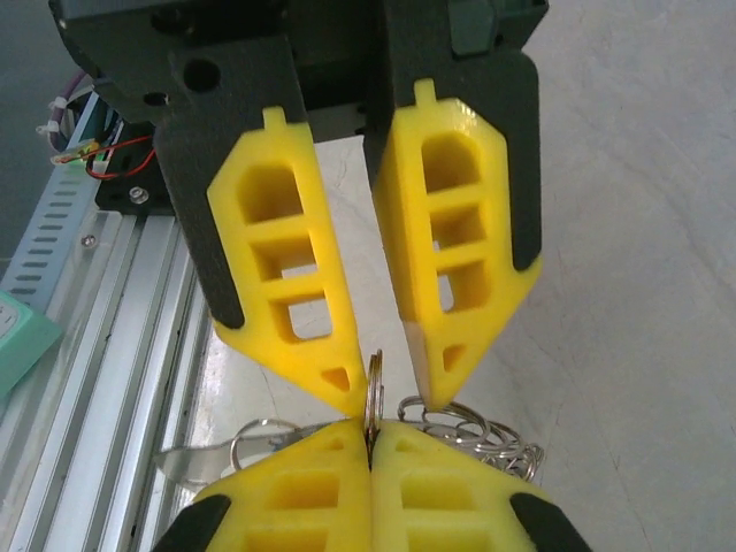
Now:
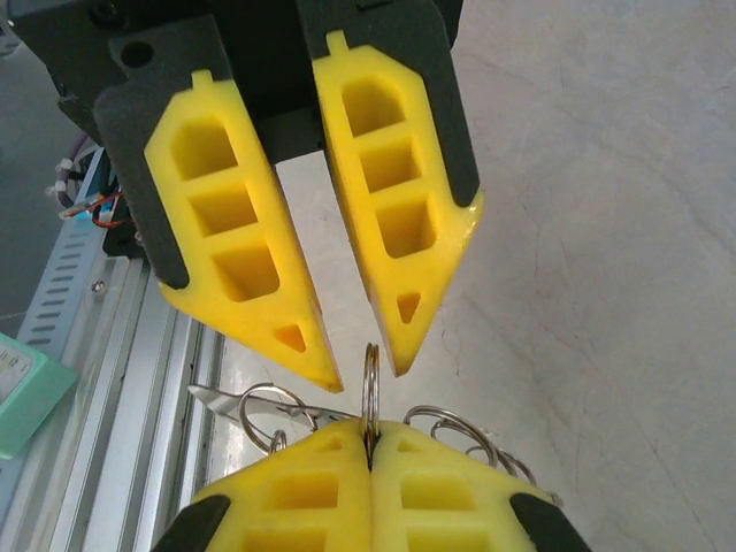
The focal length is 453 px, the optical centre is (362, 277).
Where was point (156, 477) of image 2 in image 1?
[136, 441]
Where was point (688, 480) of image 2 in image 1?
[642, 496]
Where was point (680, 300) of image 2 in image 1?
[662, 324]
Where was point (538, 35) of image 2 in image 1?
[565, 26]
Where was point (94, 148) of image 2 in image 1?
[91, 90]
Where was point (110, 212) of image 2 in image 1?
[105, 162]
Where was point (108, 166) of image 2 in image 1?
[104, 110]
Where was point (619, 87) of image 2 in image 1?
[638, 96]
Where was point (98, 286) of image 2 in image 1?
[88, 241]
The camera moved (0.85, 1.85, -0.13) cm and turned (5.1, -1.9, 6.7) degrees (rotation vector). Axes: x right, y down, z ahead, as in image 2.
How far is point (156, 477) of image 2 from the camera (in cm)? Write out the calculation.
In image 1: (136, 441)
Lens distortion: small
With the camera's turn undone = (136, 441) rotated by (-5.1, 1.9, -6.7) degrees = (169, 511)
Parallax in y = 511 - 477 = 34 px
Pixels from centre = 511 - 277 = 234 px
Depth = (focal length * move down - pixels from centre * move ahead) / parallax = (453 * 1.85 - 234 * (-0.13)) / 34 = (838.05 - (-30.42)) / 34 = 868.47 / 34 = 25.5 cm
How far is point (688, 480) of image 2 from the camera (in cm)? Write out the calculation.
In image 1: (642, 496)
Lens distortion: small
With the camera's turn undone = (642, 496) rotated by (-5.1, 1.9, -6.7) degrees = (705, 516)
Parallax in y = 516 - 480 = 36 px
Pixels from centre = 516 - 277 = 239 px
Depth = (focal length * move down - pixels from centre * move ahead) / parallax = (453 * 1.85 - 239 * (-0.13)) / 36 = (838.05 - (-31.07)) / 36 = 869.12 / 36 = 24.1 cm
